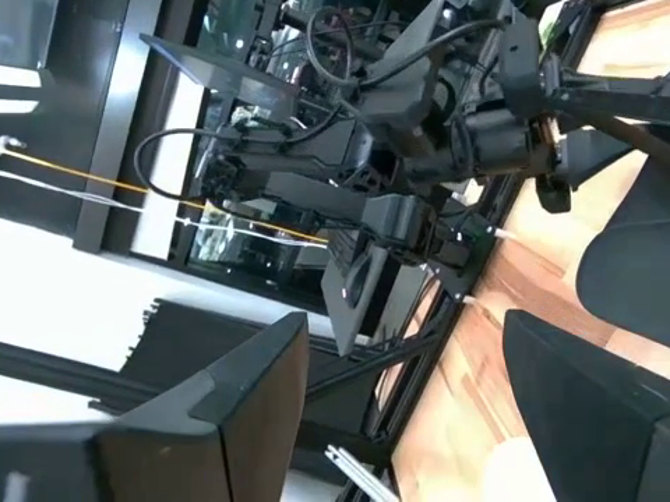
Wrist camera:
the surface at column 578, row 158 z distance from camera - 1.3 feet
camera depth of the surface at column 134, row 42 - 10.7 feet
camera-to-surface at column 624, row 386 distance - 0.2 feet
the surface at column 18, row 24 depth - 9.3 feet
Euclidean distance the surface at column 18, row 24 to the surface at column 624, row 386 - 11.9 feet
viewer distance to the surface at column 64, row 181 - 11.2 feet
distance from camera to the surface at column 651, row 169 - 1.2 feet
